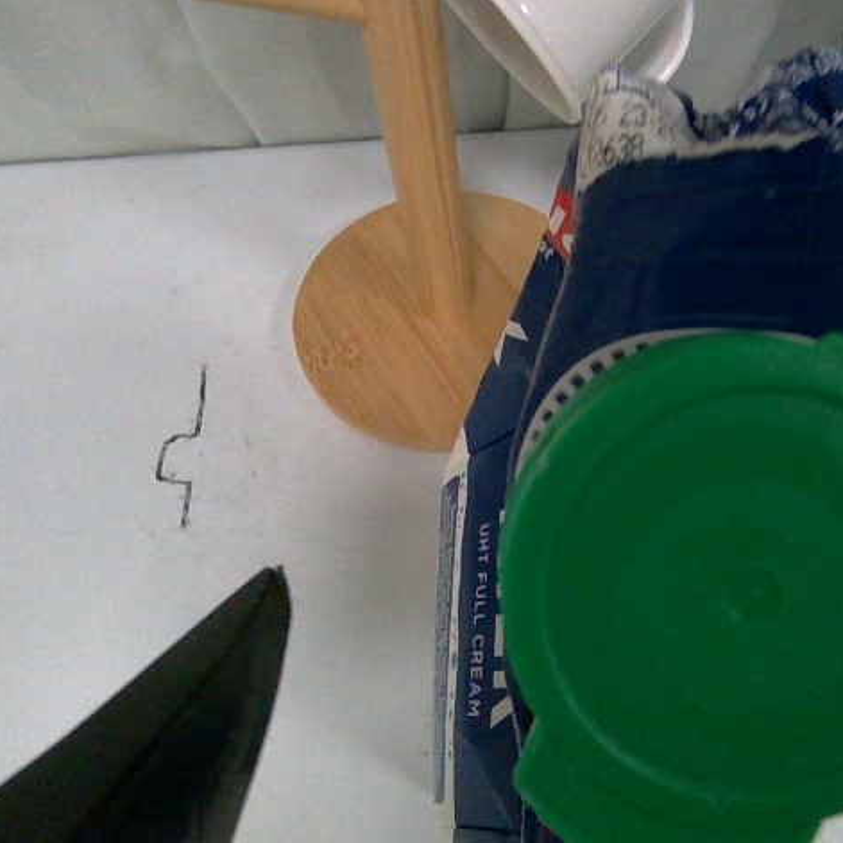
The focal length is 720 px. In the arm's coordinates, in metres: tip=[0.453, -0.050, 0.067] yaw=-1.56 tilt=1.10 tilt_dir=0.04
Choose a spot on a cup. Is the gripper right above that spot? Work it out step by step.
Cup: at (552, 33)
Where the gripper would land: (541, 575)
Error right in the image: about 0.006 m
Error up in the image: about 0.136 m
Image right, in the arm's axes = (cos(yaw), sin(yaw)) = (cos(-1.56), sin(-1.56)) = (0.011, -1.000)
Image up, in the arm's axes = (-sin(yaw), cos(yaw)) = (1.000, 0.011)
Move = error right * image right + error up * image up = 0.006 * (0.011, -1.000) + 0.136 * (1.000, 0.011) = (0.136, -0.005) m
Goal = tip + move = (0.453, -0.050) + (0.136, -0.005) = (0.589, -0.055) m
Length of the move = sqrt(0.136^2 + (-0.005)^2) = 0.136 m
Lined up (within 0.02 m)? 0.136 >= 0.02, so no
